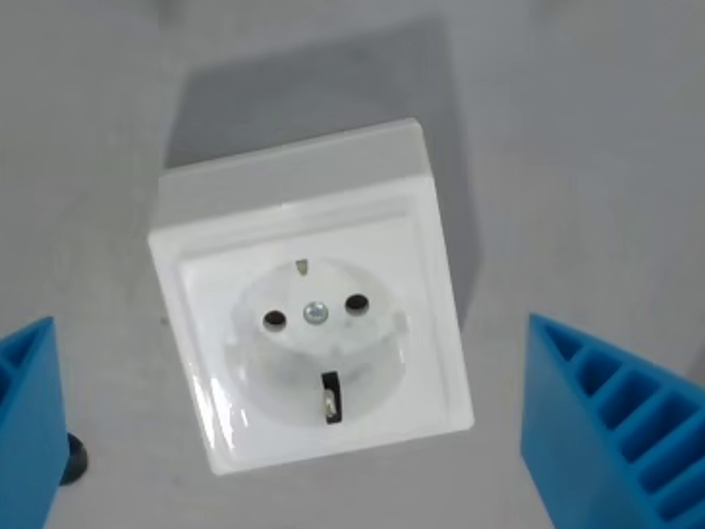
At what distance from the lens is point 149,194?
0.947 feet

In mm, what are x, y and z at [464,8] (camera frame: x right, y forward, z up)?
(26, 276, 59)

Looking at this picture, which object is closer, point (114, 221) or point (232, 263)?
point (232, 263)

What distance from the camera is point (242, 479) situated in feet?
1.043

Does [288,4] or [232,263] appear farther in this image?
[288,4]

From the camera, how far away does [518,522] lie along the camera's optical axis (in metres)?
0.324

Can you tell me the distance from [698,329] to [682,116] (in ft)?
0.184

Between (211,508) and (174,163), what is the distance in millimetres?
100

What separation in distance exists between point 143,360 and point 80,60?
7.9 cm

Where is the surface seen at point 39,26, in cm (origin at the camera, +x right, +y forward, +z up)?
(-7.3, 27.4, 5.5)

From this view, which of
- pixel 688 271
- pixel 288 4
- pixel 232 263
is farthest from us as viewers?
pixel 688 271

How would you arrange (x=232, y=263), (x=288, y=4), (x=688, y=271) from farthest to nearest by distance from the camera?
(x=688, y=271), (x=288, y=4), (x=232, y=263)

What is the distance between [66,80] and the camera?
0.913ft

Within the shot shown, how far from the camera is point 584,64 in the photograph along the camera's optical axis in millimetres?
282

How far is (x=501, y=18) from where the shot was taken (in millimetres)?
277

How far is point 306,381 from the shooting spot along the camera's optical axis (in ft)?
0.867

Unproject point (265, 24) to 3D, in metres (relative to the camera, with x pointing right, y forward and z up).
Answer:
(-0.020, 0.275, 0.056)

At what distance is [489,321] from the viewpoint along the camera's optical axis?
303 millimetres

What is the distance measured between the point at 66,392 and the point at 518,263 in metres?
0.124

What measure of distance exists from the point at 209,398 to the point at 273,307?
0.081ft

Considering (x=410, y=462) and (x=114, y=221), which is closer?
(x=114, y=221)

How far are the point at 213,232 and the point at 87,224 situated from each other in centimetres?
6.0

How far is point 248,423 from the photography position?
0.259 m
